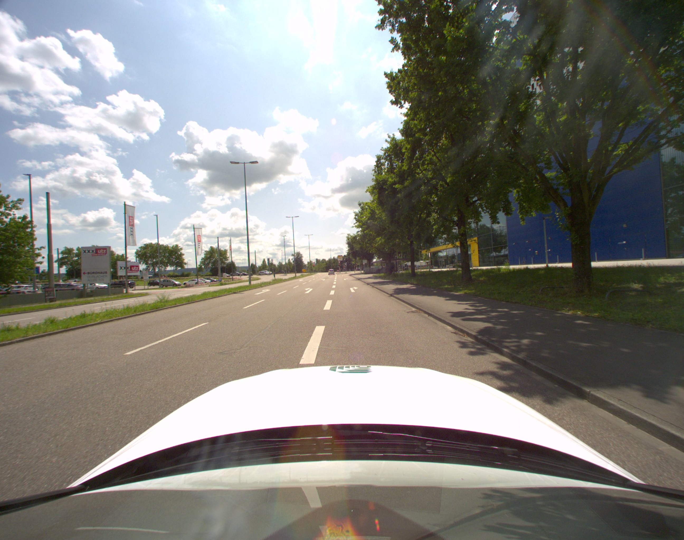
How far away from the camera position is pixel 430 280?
20.7 metres

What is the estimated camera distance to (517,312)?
715 centimetres

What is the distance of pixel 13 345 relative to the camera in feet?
19.2

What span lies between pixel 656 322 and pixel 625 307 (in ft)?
6.97

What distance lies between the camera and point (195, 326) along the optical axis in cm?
767

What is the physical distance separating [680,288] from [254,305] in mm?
15349

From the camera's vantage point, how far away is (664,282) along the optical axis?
8.75m

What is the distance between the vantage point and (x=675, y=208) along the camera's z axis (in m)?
30.0

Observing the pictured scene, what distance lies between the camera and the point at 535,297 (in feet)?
31.6

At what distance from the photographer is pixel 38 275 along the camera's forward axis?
21.3m

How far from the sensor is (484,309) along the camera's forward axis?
7948 mm

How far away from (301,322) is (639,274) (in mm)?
13209

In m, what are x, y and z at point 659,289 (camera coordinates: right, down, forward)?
(10.24, 0.67, 8.38)

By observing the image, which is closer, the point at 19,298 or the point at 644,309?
the point at 644,309

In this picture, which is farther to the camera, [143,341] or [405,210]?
[405,210]

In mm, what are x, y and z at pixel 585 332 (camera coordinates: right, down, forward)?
(4580, 1220, 4903)

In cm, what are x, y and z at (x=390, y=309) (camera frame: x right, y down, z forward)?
(168, 153, 976)

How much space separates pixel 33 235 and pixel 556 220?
114 ft

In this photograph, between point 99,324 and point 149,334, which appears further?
point 99,324

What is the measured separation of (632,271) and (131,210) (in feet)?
150

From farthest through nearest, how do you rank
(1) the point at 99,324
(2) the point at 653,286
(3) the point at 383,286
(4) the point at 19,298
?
1. (4) the point at 19,298
2. (3) the point at 383,286
3. (2) the point at 653,286
4. (1) the point at 99,324

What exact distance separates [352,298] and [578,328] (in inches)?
379

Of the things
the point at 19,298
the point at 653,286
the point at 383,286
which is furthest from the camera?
the point at 19,298
